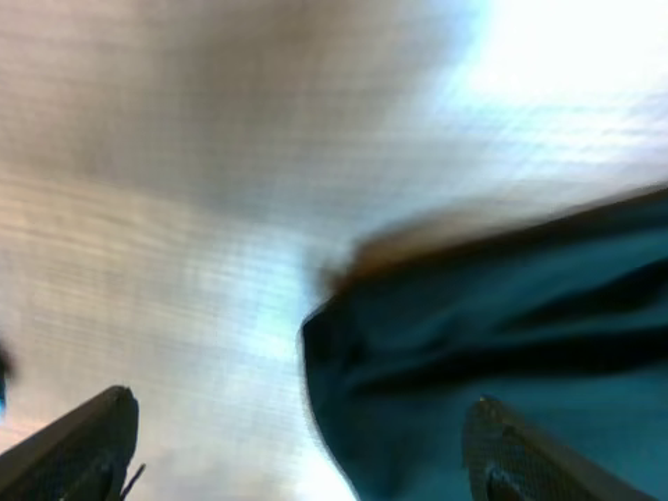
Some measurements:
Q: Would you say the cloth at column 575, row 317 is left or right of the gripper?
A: right
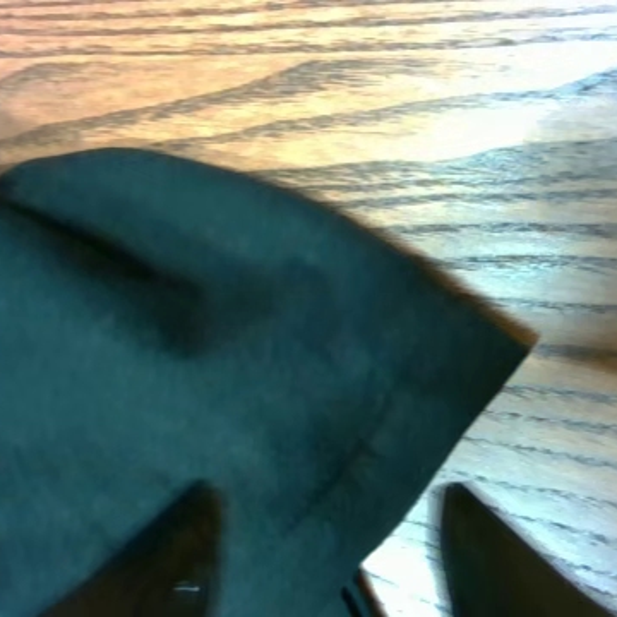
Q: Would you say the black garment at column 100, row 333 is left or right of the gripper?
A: left
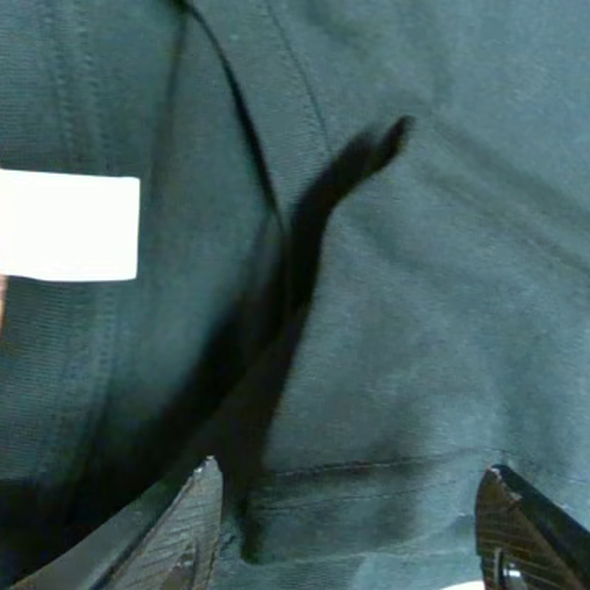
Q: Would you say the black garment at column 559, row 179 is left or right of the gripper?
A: right
